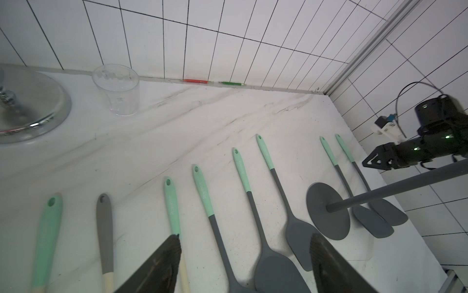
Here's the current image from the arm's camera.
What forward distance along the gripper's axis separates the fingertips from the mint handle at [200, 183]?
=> Still 210 mm.
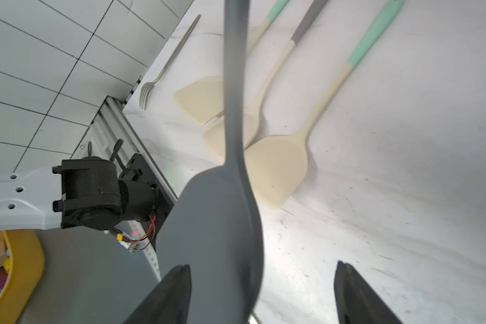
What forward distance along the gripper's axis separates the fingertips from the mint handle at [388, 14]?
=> Still 281 mm.
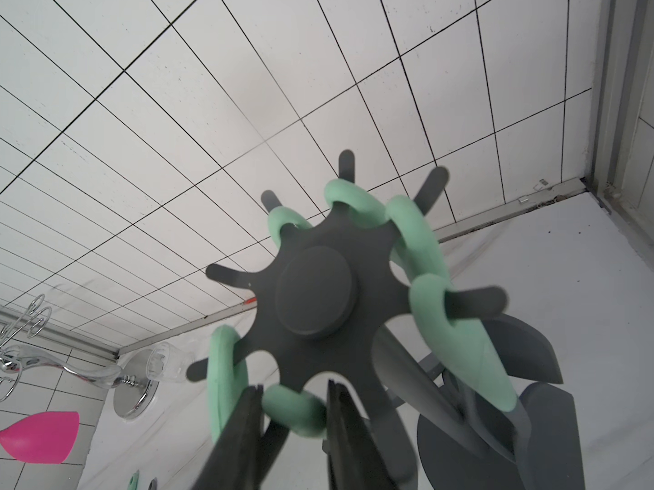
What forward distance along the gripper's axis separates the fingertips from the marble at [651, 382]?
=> Still 153 mm.
